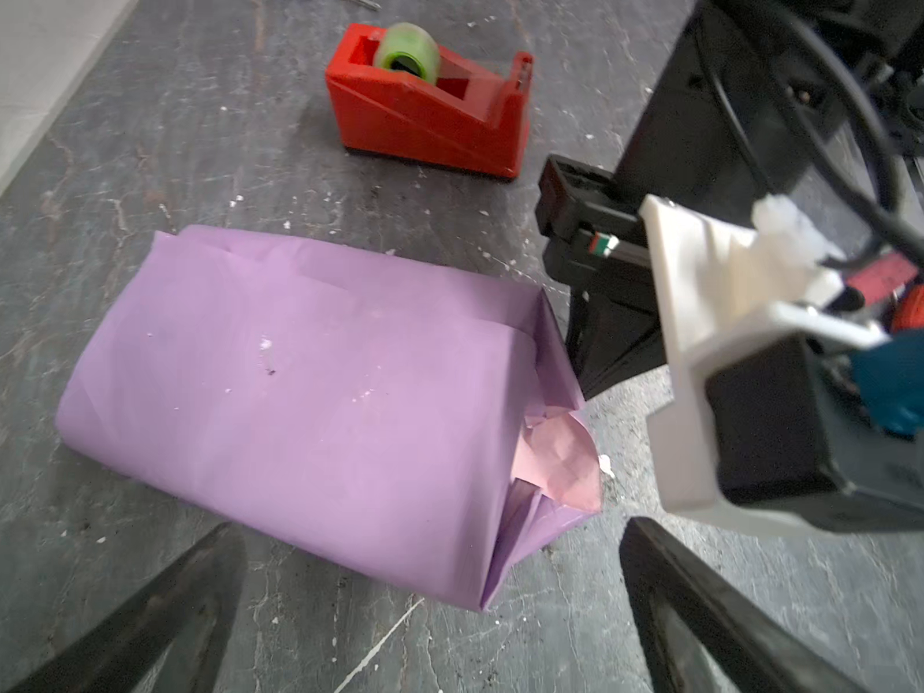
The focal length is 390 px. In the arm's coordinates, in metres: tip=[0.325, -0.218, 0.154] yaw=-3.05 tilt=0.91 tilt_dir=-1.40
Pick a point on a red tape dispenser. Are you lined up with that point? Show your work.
Red tape dispenser: pixel (421, 104)
Spot straight below the gripper: (446, 542)
Offset right in the image ≈ -0.015 m
Offset up in the image ≈ 0.262 m
Image right, in the arm's axes = (cos(yaw), sin(yaw)) = (cos(-3.05), sin(-3.05)) = (-0.996, -0.091)
Image up, in the arm's axes = (-sin(yaw), cos(yaw)) = (0.091, -0.996)
Move = offset right · image right + offset up · image up = -0.015 · (-0.996, -0.091) + 0.262 · (0.091, -0.996) = (0.039, -0.260) m
Target = tip + move = (0.325, -0.218) + (0.039, -0.260) = (0.364, -0.478) m
Distance to move = √(0.039² + (-0.260)²) = 0.263 m
Lined up (within 0.02 m)? 0.263 ≥ 0.02, so no
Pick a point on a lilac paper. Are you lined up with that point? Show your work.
Lilac paper: pixel (317, 386)
Spot straight below the gripper: (446, 542)
Offset right in the image ≈ -0.058 m
Offset up in the image ≈ 0.060 m
Image right, in the arm's axes = (cos(yaw), sin(yaw)) = (cos(-3.05), sin(-3.05)) = (-0.996, -0.091)
Image up, in the arm's axes = (-sin(yaw), cos(yaw)) = (0.091, -0.996)
Move = offset right · image right + offset up · image up = -0.058 · (-0.996, -0.091) + 0.060 · (0.091, -0.996) = (0.063, -0.054) m
Target = tip + move = (0.325, -0.218) + (0.063, -0.054) = (0.388, -0.272) m
Distance to move = √(0.063² + (-0.054)²) = 0.083 m
Lined up (within 0.02 m)? 0.083 ≥ 0.02, so no
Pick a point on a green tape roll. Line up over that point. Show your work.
Green tape roll: pixel (410, 49)
Spot straight below the gripper: (446, 542)
Offset right in the image ≈ -0.021 m
Offset up in the image ≈ 0.287 m
Image right, in the arm's axes = (cos(yaw), sin(yaw)) = (cos(-3.05), sin(-3.05)) = (-0.996, -0.091)
Image up, in the arm's axes = (-sin(yaw), cos(yaw)) = (0.091, -0.996)
Move = offset right · image right + offset up · image up = -0.021 · (-0.996, -0.091) + 0.287 · (0.091, -0.996) = (0.047, -0.284) m
Target = tip + move = (0.325, -0.218) + (0.047, -0.284) = (0.372, -0.502) m
Distance to move = √(0.047² + (-0.284)²) = 0.288 m
Lined up already (within 0.02 m)? 0.288 ≥ 0.02, so no
